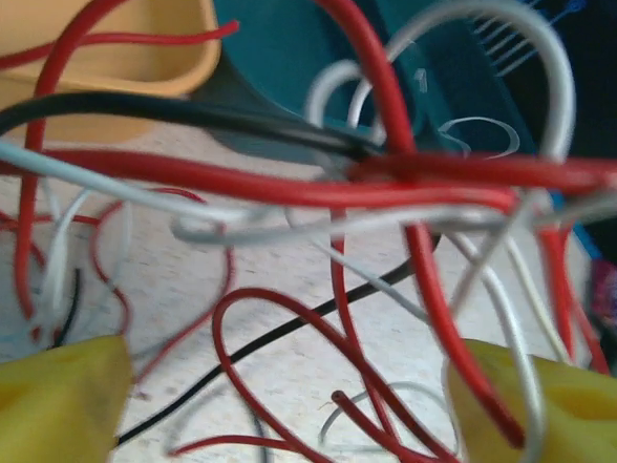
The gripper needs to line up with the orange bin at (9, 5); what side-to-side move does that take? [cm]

15.6 cm to the left.

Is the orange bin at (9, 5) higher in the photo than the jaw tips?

Yes.

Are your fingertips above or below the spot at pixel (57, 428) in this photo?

Above.

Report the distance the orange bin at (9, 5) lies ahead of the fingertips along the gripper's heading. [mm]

183 mm.

